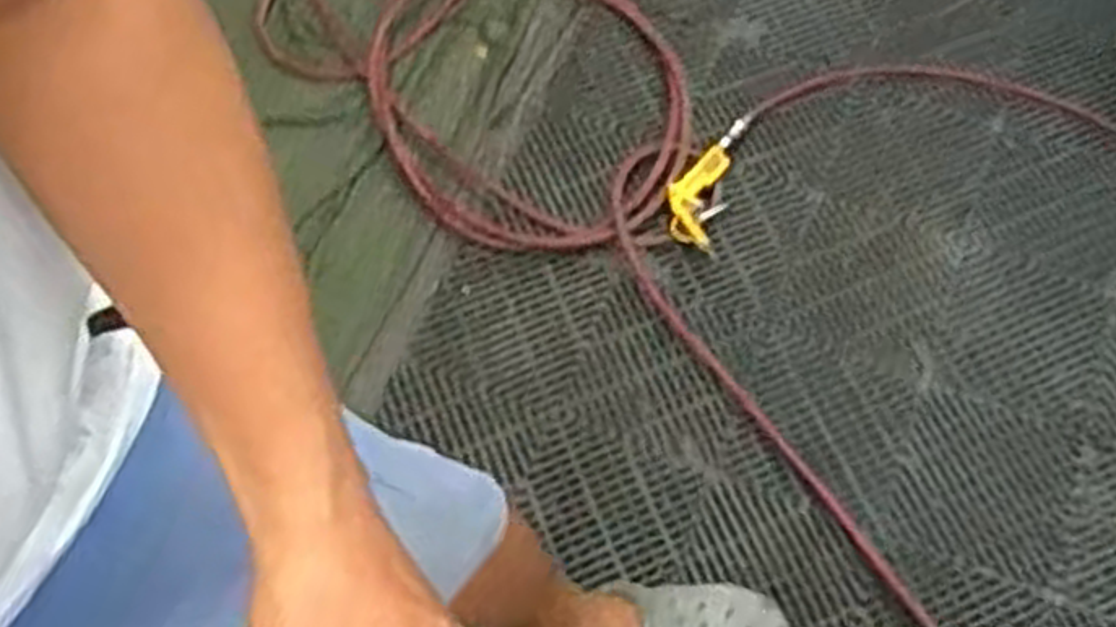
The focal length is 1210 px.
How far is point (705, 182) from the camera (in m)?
1.593
